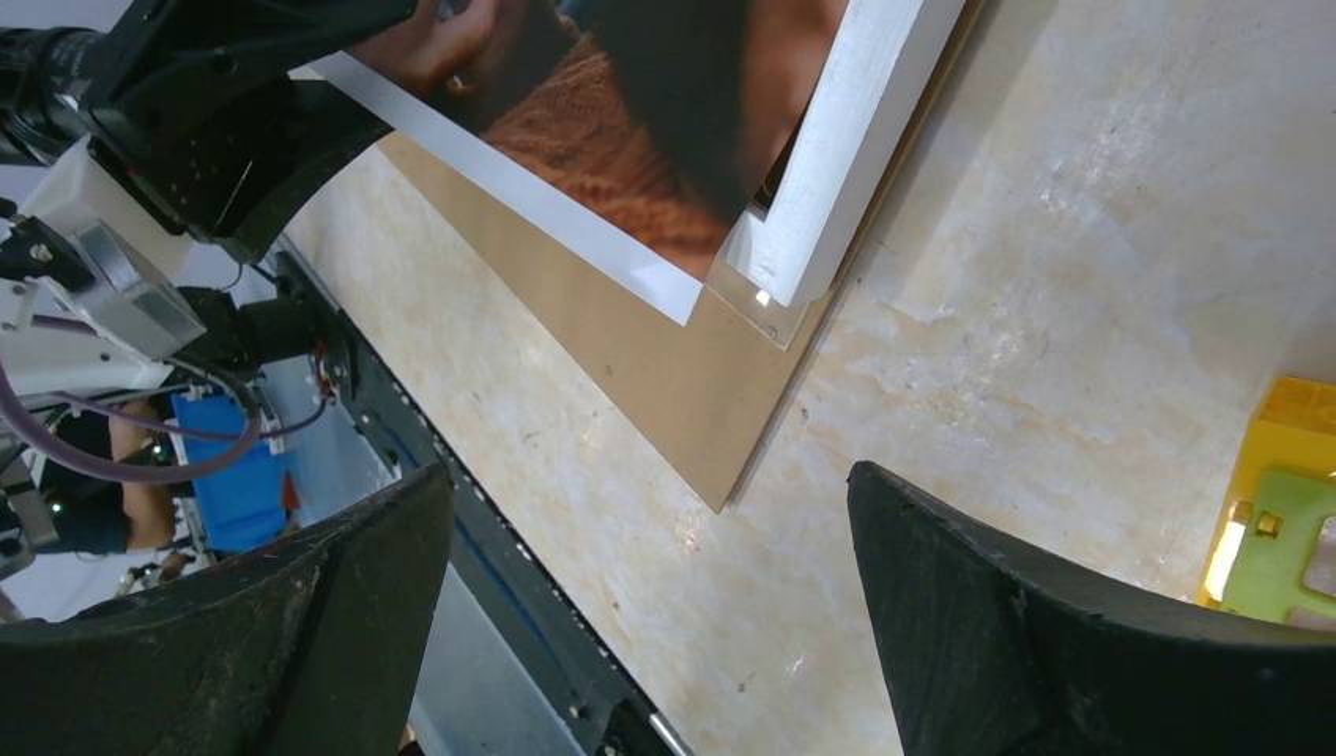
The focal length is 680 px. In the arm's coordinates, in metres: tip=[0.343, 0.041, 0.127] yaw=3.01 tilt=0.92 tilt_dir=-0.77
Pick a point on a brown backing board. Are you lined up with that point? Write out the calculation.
Brown backing board: pixel (693, 378)
Where the gripper would land if lowered straight down: (905, 359)
Gap right in the picture: about -0.095 m
Gap up in the picture: about -0.035 m
Picture right, in the arm's axes = (cos(yaw), sin(yaw)) = (cos(3.01), sin(3.01)) = (-0.991, 0.131)
Picture up, in the arm's axes = (-sin(yaw), cos(yaw)) = (-0.131, -0.991)
Move = gap right * picture right + gap up * picture up = -0.095 * (-0.991, 0.131) + (-0.035) * (-0.131, -0.991) = (0.099, 0.022) m
New position = tip + move = (0.343, 0.041) + (0.099, 0.022) = (0.442, 0.063) m
Distance to move = sqrt(0.099^2 + 0.022^2) = 0.101 m
Lined up (within 0.02 m)? 0.101 >= 0.02, so no
